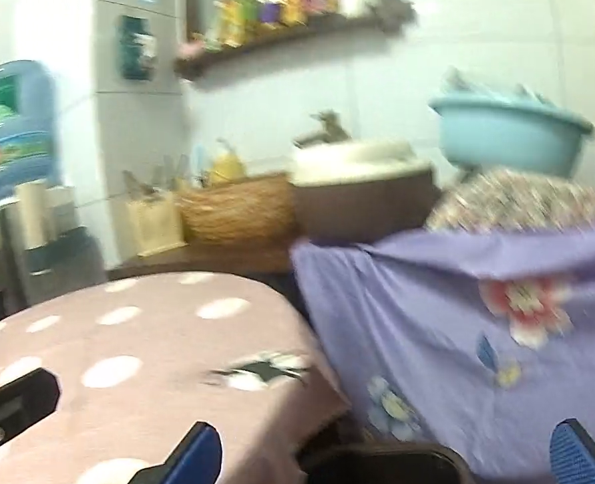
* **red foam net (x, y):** Not found.
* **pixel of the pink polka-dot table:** (151, 357)
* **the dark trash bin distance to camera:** 17 inches.
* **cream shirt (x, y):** Cream shirt not found.
